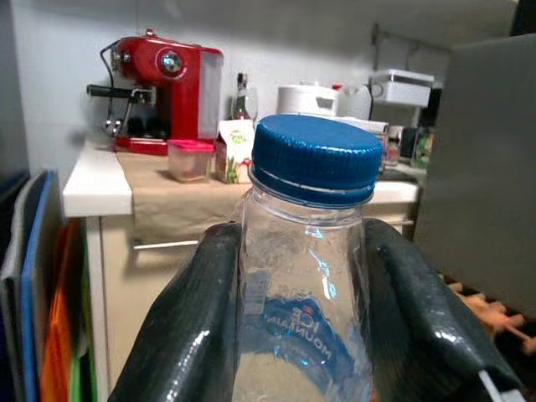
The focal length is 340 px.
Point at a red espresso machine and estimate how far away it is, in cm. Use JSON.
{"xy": [163, 93], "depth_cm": 83.9}
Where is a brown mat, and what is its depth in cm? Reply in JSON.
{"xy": [167, 201], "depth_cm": 53.1}
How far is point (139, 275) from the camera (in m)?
0.570
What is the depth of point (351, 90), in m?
1.051
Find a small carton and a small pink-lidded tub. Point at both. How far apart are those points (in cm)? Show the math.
Small carton: pixel (235, 151), depth ≈ 61.7 cm
Small pink-lidded tub: pixel (190, 160), depth ≈ 57.9 cm
Difference across the image ≈ 7.6 cm
Depth difference = 61.7 − 57.9 = 3.8 cm
Total distance = √(difference across the image² + depth difference²) = √(7.6² + 3.8²) = 8.5 cm
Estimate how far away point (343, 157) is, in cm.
6.9
